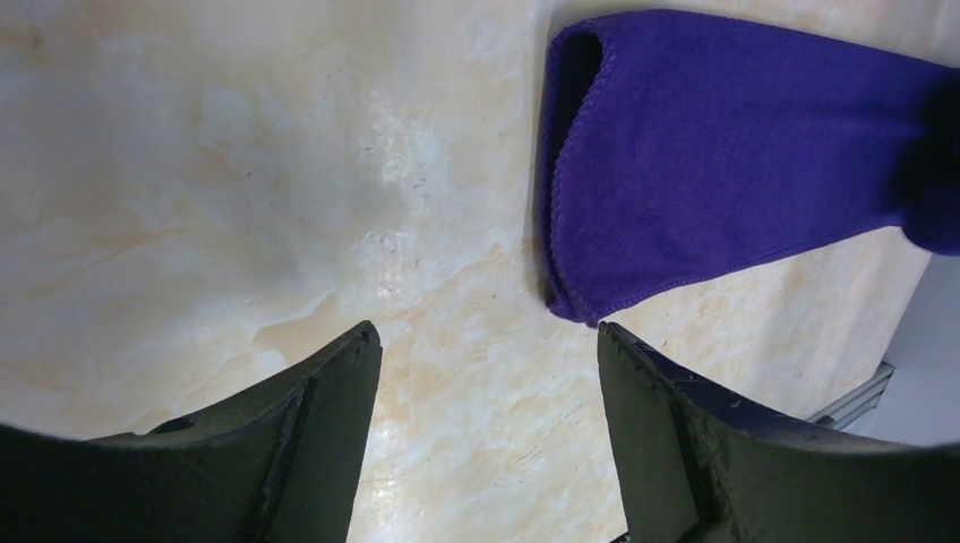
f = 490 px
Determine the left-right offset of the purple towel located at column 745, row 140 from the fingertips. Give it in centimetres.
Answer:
right: 14.6 cm
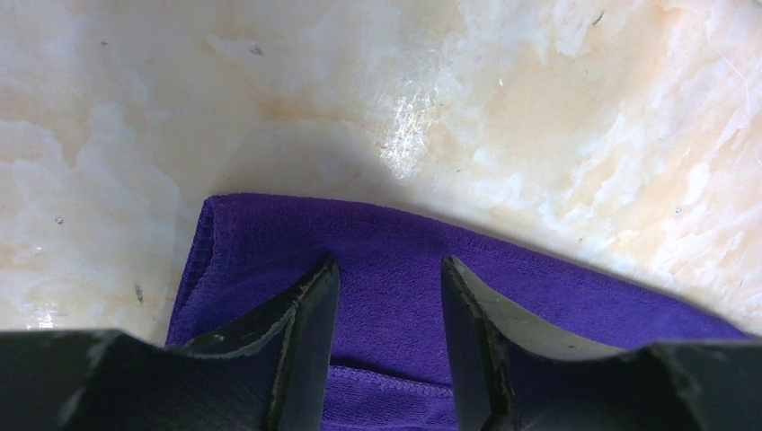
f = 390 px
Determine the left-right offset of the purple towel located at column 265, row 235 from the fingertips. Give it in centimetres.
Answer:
left: 4.1 cm
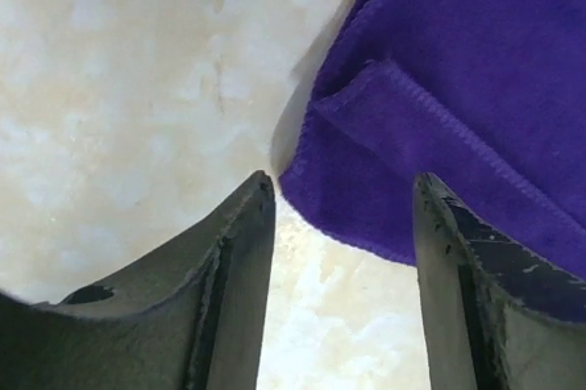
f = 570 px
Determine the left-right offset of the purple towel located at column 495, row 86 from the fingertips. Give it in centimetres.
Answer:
right: 6.6 cm
